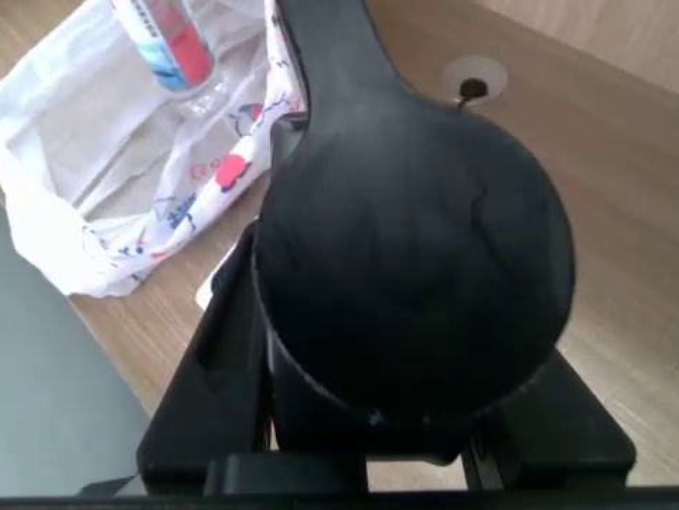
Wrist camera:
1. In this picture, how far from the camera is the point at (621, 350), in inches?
Around 12.6 inches.
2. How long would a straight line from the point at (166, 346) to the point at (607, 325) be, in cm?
About 32.4 centimeters apart.
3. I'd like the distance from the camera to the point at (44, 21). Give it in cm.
About 57.7 centimeters.
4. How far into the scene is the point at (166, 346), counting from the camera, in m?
Around 0.358 meters.
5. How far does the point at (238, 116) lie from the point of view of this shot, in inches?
Looks like 17.5 inches.
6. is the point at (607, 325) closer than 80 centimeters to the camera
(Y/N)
Y
